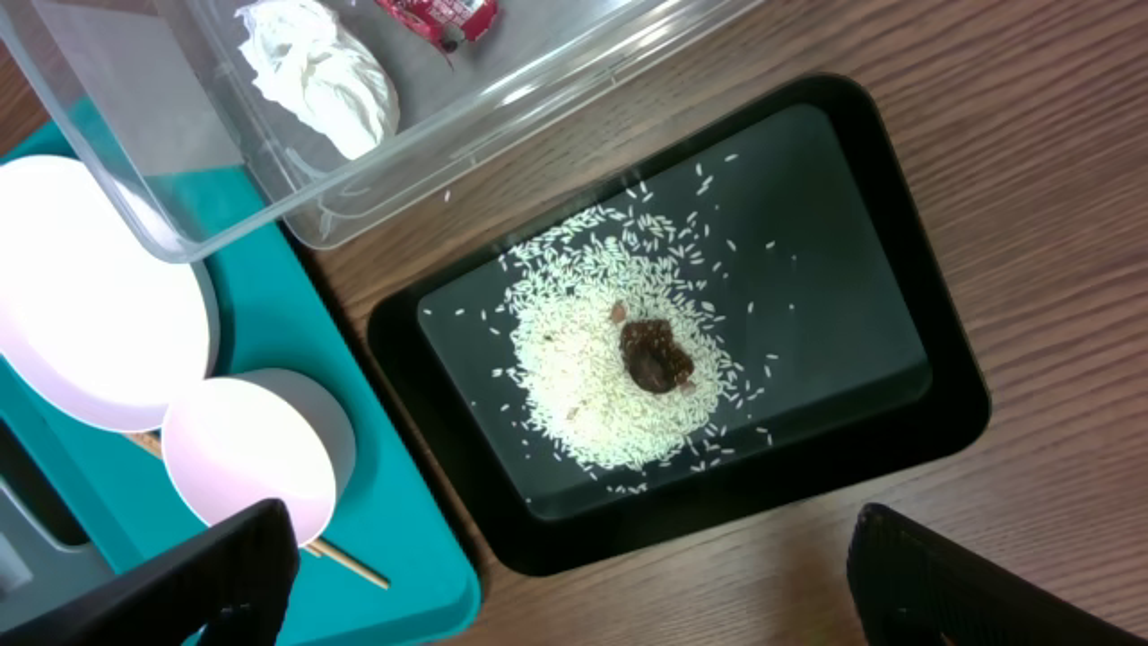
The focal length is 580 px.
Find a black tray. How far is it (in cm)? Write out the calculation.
Position in the image: (870, 406)
Endpoints: (428, 441), (928, 246)
Apparent span = √((928 - 428)² + (441 - 246)²) = 537 px
Actual span ≈ 28.4 cm
Depth = focal length · actual span / apparent span = 580 · 28.4 / 537 = 30.7 cm
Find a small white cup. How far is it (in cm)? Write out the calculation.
Position in the image: (257, 427)
Endpoints: (162, 429), (351, 470)
Apparent span = √((351 - 162)² + (470 - 429)²) = 193 px
Actual span ≈ 12.0 cm
Depth = focal length · actual span / apparent span = 580 · 12.0 / 193 = 36.1 cm
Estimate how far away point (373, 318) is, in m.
0.322
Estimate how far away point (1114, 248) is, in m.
0.266
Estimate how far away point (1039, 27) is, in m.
0.248
